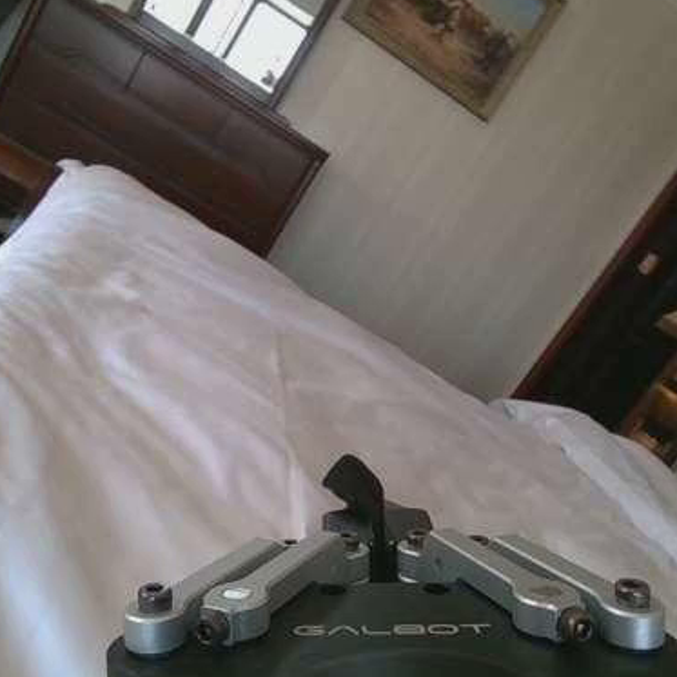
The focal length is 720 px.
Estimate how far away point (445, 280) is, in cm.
350.3
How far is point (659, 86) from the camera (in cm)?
333.3
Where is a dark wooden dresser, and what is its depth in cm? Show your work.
Pixel: (93, 89)
Edges: (13, 46), (297, 204)
Apparent span = √((297 - 13)² + (204 - 46)²) = 325 px
True span ≈ 113.0 cm
Distance = focal length × true span / apparent span = 720 × 113.0 / 325 = 250.3 cm
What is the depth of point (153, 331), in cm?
72.1
